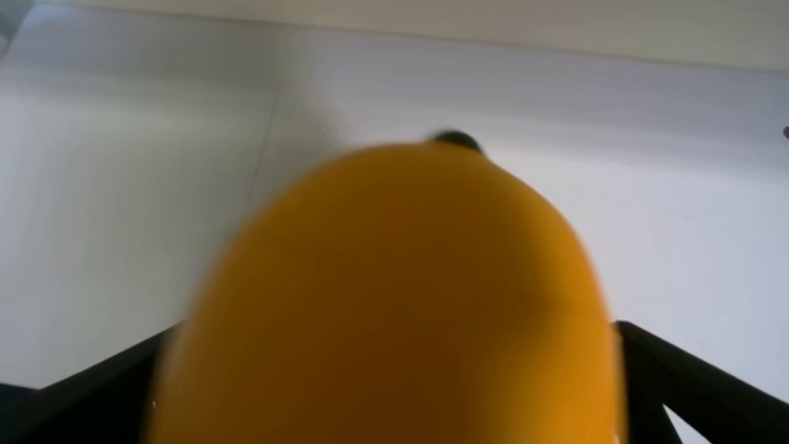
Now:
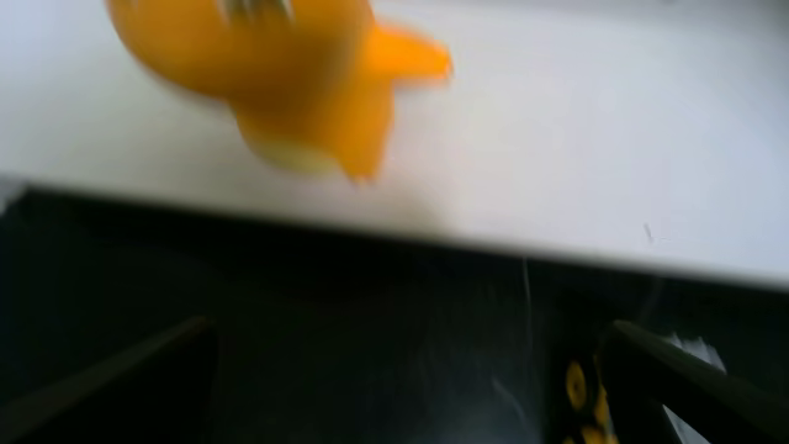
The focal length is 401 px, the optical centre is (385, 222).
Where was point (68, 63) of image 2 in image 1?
[79, 218]
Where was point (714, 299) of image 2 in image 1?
out of view
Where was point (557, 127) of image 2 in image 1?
[681, 317]
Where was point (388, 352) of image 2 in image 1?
out of view
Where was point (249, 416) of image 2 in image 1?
out of view
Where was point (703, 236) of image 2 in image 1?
out of view
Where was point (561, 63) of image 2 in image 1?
[676, 226]
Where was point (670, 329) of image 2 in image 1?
out of view
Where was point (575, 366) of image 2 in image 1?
out of view
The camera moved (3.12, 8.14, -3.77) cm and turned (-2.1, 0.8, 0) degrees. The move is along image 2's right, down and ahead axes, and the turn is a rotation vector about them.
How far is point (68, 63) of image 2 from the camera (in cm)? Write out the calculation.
Same point in image 1: (79, 218)
Lens distortion: small
Without the rotation = (79, 218) rotated by (2.1, -0.8, 0) degrees = (70, 203)
Parallax in y = 203 − 63 = 140 px
Pixels from centre = 203 − 222 = -19 px
Depth = (focal length × move down − pixels from centre × move ahead) / parallax = (401 × 8.14 − (-19) × (-3.77)) / 140 = (3264.14 − 71.63) / 140 = 3192.51 / 140 = 22.8 cm
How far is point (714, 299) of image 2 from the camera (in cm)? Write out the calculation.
Same point in image 1: out of view, so can't triangulate
Depth ≈ 26.5 cm
